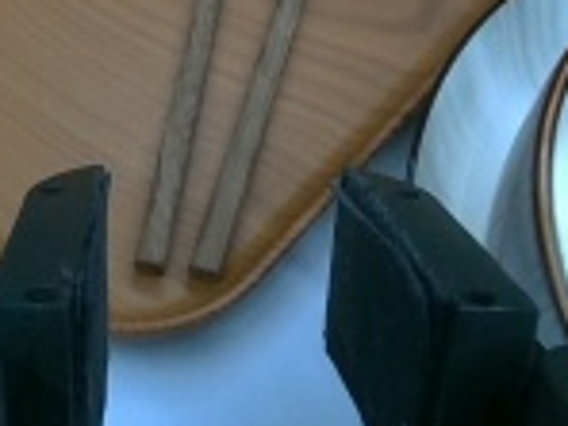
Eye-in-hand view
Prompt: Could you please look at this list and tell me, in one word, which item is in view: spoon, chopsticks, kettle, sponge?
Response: Chopsticks

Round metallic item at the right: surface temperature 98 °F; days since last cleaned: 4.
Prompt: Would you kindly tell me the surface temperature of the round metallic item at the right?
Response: 98 °F

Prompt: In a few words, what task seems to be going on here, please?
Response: Possibly picking up or placing tableware

Prompt: Where along the depth axis is the chopsticks at column 289, row 13, counting from the camera in cm? Leave out the unit.
Response: 21.6

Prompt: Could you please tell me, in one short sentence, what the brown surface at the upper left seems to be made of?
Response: It seems to be made of wood, or something with a wood-grain finish.

